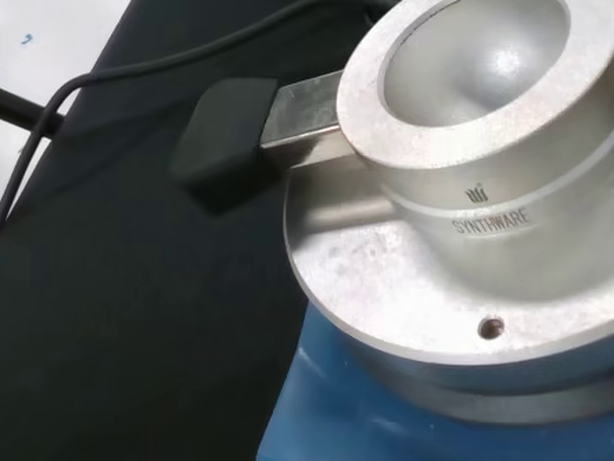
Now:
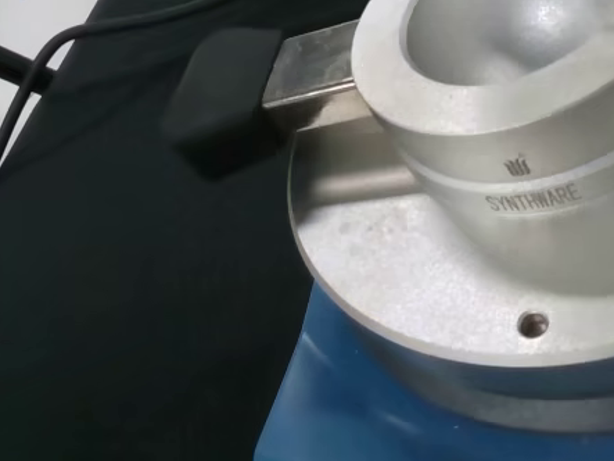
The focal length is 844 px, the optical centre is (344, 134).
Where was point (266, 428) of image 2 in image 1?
[267, 433]
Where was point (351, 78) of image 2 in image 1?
[336, 121]
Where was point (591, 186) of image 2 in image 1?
[539, 210]
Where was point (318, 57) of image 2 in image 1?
[308, 103]
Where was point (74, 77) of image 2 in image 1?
[81, 122]
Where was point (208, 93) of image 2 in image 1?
[212, 136]
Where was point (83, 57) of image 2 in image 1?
[90, 104]
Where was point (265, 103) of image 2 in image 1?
[263, 144]
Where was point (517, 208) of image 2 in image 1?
[479, 231]
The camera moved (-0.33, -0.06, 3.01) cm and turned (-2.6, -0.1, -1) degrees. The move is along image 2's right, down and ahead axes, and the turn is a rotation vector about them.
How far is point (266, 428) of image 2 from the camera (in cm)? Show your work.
In image 1: (267, 433)
Lens distortion: small
Without the rotation = (267, 433) rotated by (2.6, 0.1, 1) degrees = (265, 389)
Disparity in y = 389 - 428 = -39 px
Pixels from centre = 389 - 134 = 255 px
Depth = (focal length * move down - pixels from centre * move ahead) / disparity = (844 * (-0.06) - 255 * 3.01) / (-39) = (-50.64 - 767.55) / (-39) = -818.19 / (-39) = 21.0 cm
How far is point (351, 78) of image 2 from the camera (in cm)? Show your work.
In image 1: (336, 121)
Lens distortion: small
Without the rotation = (336, 121) rotated by (2.6, 0.1, 1) degrees = (338, 83)
Disparity in x = 338 - 351 = -13 px
Pixels from centre = 338 - 344 = -6 px
Depth = (focal length * move right - pixels from centre * move ahead) / disparity = (844 * (-0.33) - (-6) * 3.01) / (-13) = (-278.52 - (-18.06)) / (-13) = -260.46 / (-13) = 20.0 cm
